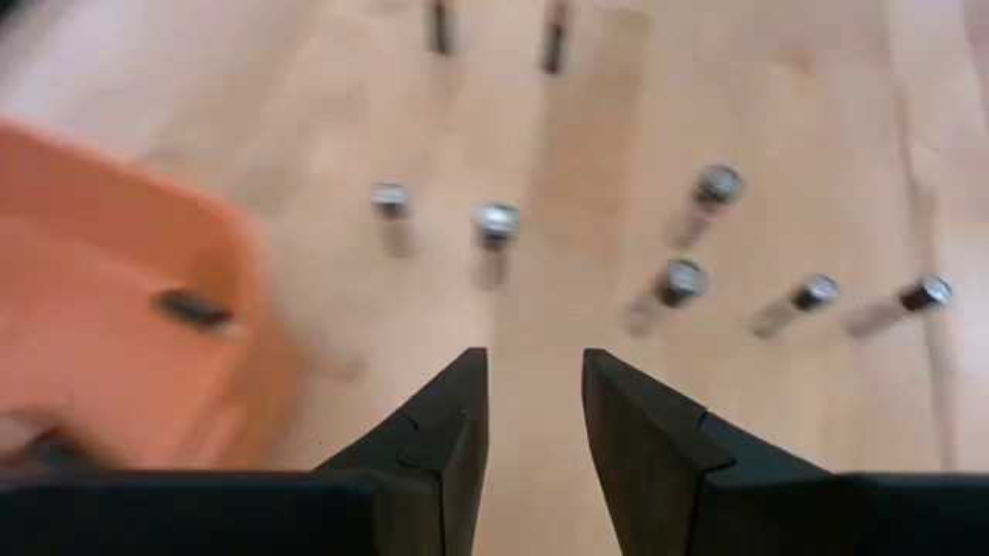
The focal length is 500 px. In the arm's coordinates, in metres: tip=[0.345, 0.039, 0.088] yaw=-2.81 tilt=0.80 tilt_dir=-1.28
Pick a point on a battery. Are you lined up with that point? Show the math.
Battery: pixel (815, 294)
Going straight down, the gripper lands at: (516, 438)
Gap right in the image ≈ 0.106 m
Gap up in the image ≈ 0.043 m
Image right, in the arm's axes = (cos(yaw), sin(yaw)) = (cos(-2.81), sin(-2.81)) = (-0.946, -0.326)
Image up, in the arm's axes = (-sin(yaw), cos(yaw)) = (0.326, -0.946)
Move = gap right × image right + gap up × image up = 0.106 × (-0.946, -0.326) + 0.043 × (0.326, -0.946) = (-0.086, -0.075) m
Goal = tip + move = (0.345, 0.039) + (-0.086, -0.075) = (0.259, -0.036) m
Length of the move = √((-0.086)² + (-0.075)²) = 0.114 m
Lined up (within 0.02 m)? 0.114 ≥ 0.02, so no
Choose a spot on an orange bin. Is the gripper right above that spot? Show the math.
Orange bin: pixel (166, 394)
Going straight down, the gripper lands at: (516, 438)
Gap right in the image ≈ -0.136 m
Gap up in the image ≈ 0.015 m
Image right, in the arm's axes = (cos(yaw), sin(yaw)) = (cos(-2.81), sin(-2.81)) = (-0.946, -0.326)
Image up, in the arm's axes = (-sin(yaw), cos(yaw)) = (0.326, -0.946)
Move = gap right × image right + gap up × image up = -0.136 × (-0.946, -0.326) + 0.015 × (0.326, -0.946) = (0.134, 0.030) m
Goal = tip + move = (0.345, 0.039) + (0.134, 0.030) = (0.479, 0.069) m
Length of the move = √(0.134² + 0.030²) = 0.137 m
Lined up (within 0.02 m)? 0.137 ≥ 0.02, so no
